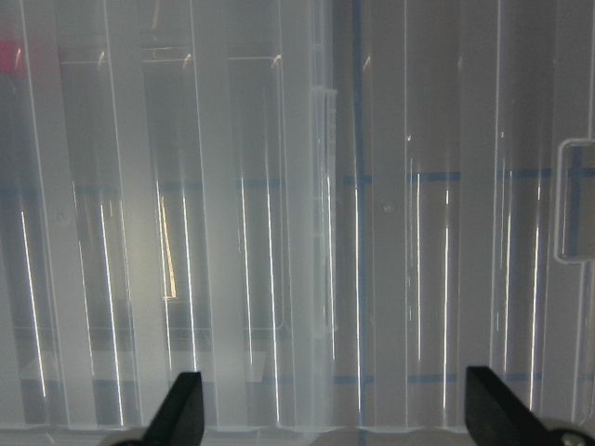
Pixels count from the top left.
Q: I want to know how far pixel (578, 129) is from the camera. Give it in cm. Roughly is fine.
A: Depth: 47 centimetres.
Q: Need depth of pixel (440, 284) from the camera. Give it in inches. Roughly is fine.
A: I'd estimate 19 inches.
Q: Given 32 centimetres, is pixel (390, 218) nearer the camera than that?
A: No
